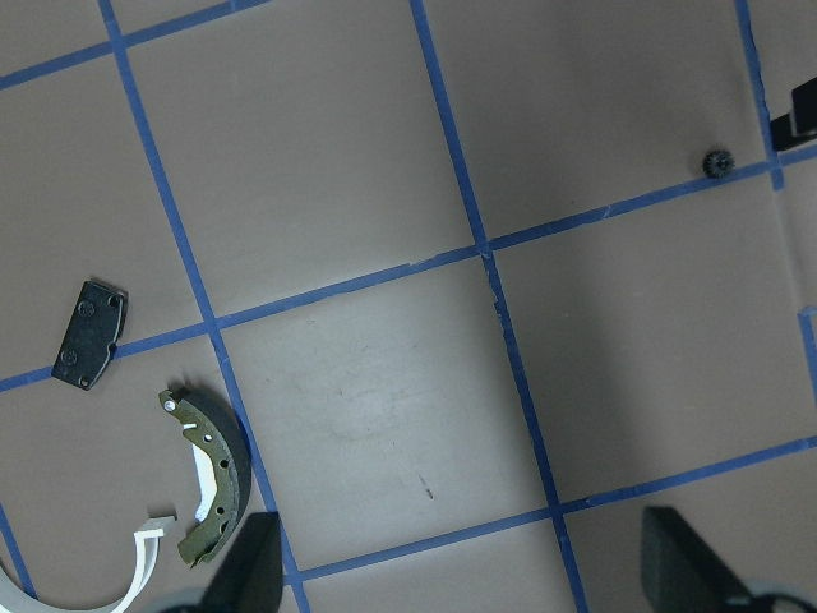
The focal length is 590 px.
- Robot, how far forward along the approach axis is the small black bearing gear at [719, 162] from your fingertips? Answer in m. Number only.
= 0.333
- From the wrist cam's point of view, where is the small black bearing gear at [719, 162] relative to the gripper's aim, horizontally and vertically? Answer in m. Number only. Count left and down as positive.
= (-0.231, -0.138)
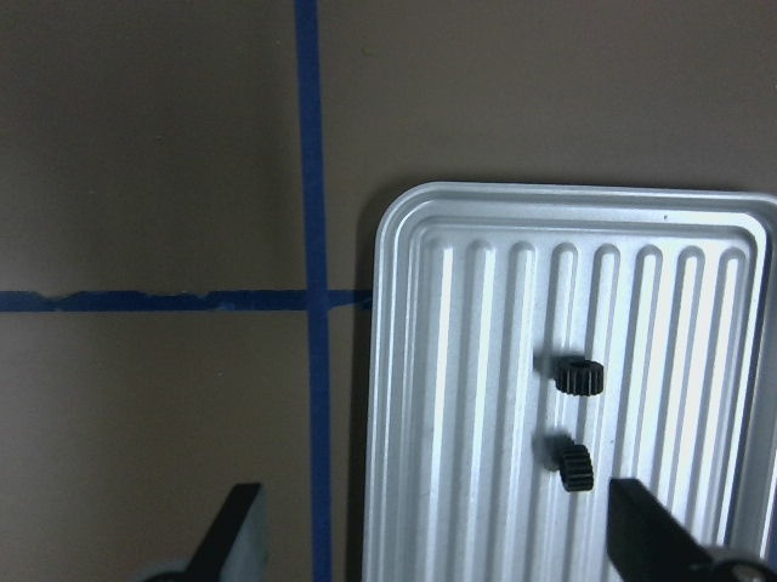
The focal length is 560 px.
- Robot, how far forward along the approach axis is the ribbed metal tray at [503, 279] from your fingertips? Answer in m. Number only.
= 0.117
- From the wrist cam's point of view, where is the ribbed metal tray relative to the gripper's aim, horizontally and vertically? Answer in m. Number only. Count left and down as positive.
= (-0.042, -0.051)
